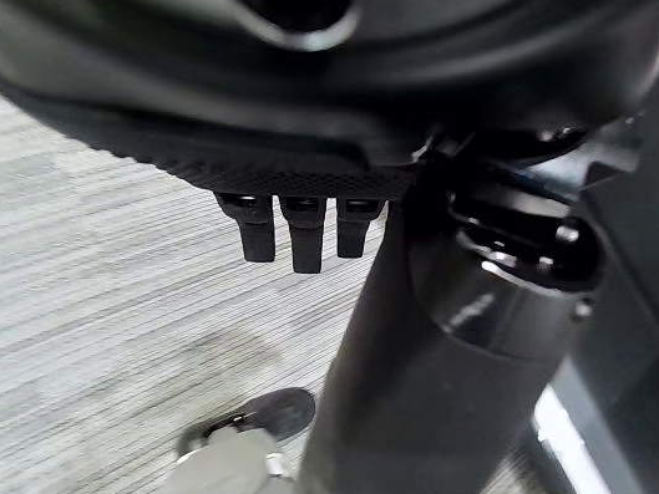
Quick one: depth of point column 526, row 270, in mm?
It's roughly 61mm from the lens.
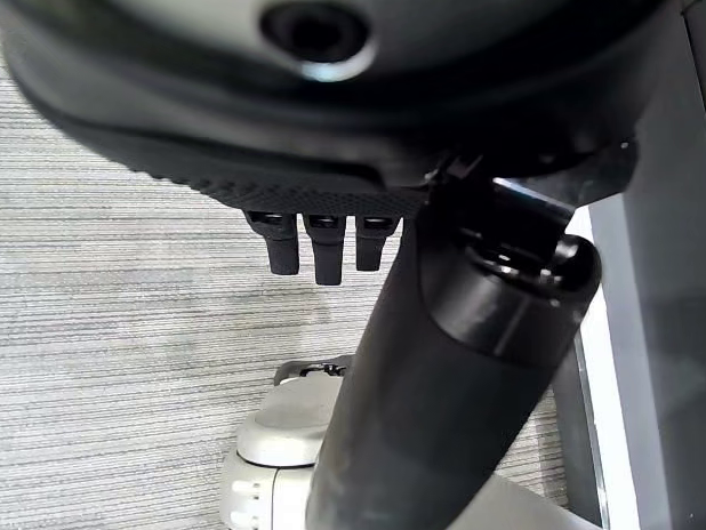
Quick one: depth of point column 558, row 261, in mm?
It's roughly 68mm from the lens.
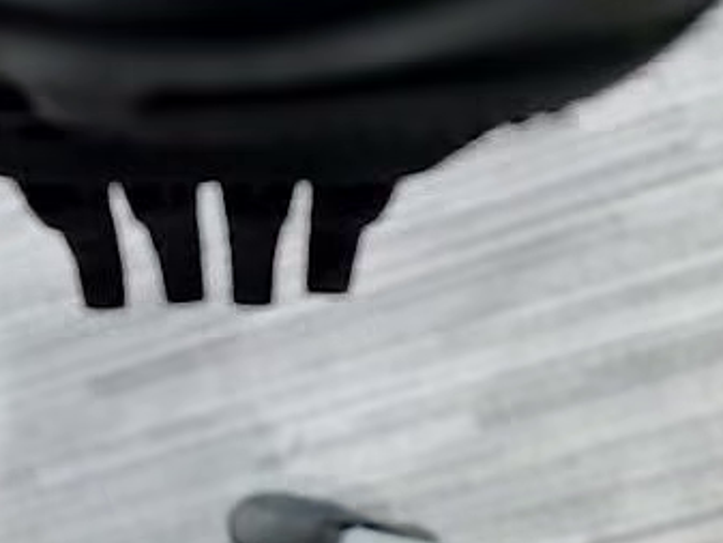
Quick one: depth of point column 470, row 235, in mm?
It's roughly 647mm from the lens.
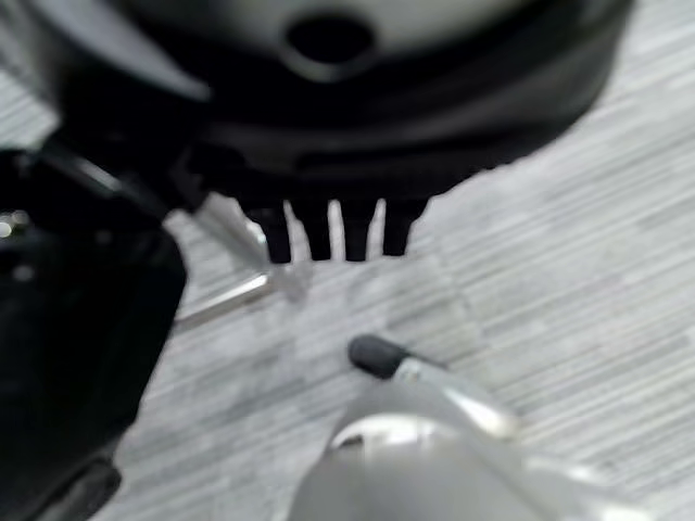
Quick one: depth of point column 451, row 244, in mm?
It's roughly 621mm from the lens.
